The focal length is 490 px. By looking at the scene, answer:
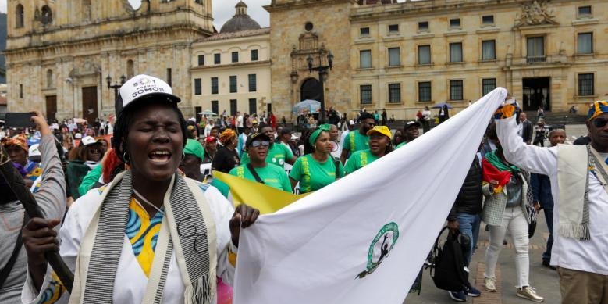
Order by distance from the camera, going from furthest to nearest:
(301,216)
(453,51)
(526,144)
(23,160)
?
(453,51) > (23,160) > (526,144) > (301,216)

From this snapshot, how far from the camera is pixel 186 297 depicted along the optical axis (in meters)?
1.77

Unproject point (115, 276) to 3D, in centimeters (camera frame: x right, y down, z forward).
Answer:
(-66, 43, 170)

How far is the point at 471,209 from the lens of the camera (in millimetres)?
5935

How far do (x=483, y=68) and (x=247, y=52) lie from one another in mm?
20611

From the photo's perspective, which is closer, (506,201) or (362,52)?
(506,201)

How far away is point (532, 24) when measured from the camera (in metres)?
37.9

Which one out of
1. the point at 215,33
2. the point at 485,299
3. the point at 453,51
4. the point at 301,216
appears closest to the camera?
the point at 301,216

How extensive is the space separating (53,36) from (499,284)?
2329 inches

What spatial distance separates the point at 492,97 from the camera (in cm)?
351

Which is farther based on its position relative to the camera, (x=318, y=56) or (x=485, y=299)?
(x=318, y=56)

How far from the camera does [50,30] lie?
180 feet

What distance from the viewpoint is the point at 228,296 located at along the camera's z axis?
2916mm

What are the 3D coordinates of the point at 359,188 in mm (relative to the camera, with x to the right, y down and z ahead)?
(272, 181, 2460)

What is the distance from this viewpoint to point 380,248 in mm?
2625

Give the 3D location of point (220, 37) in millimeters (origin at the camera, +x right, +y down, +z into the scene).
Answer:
(-8003, -10895, 46923)

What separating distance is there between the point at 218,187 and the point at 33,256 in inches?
48.0

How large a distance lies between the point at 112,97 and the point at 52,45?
1099 cm

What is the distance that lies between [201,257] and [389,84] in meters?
40.7

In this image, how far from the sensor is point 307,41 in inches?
1673

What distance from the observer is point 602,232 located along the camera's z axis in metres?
3.47

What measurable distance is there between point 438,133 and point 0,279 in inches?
101

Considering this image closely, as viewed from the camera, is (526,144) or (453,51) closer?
(526,144)
